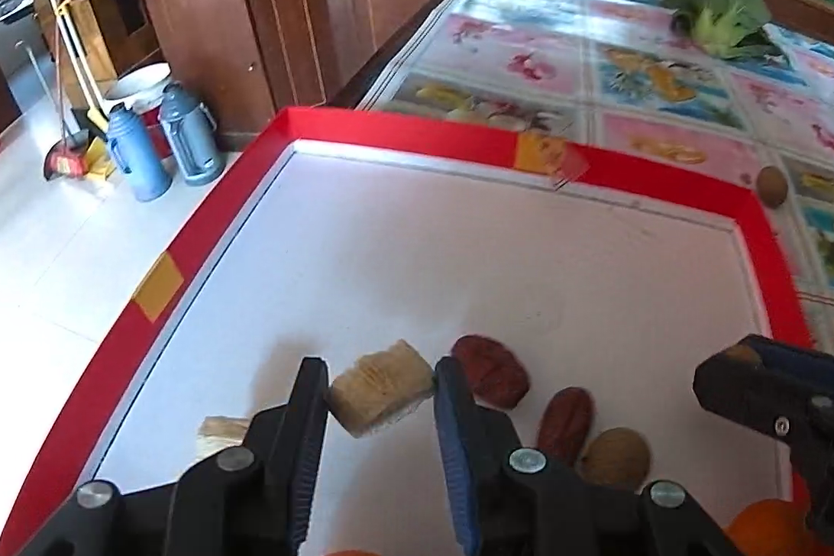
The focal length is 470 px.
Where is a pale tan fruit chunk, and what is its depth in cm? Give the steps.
Pixel: (379, 390)
Endpoints: (331, 411), (428, 363)
Span in pixels = √((428 − 331)² + (411 − 363)²) = 108 px
Actual span ≈ 2.6 cm
Distance from the camera = focal length × actual span / span in pixels = 470 × 2.6 / 108 = 11.3 cm
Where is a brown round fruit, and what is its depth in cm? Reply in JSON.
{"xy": [616, 459], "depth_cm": 11.4}
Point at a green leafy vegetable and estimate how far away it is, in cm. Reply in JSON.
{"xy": [719, 8], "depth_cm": 32.5}
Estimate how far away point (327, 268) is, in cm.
19.7
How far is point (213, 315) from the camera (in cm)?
18.3
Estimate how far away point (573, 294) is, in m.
0.18
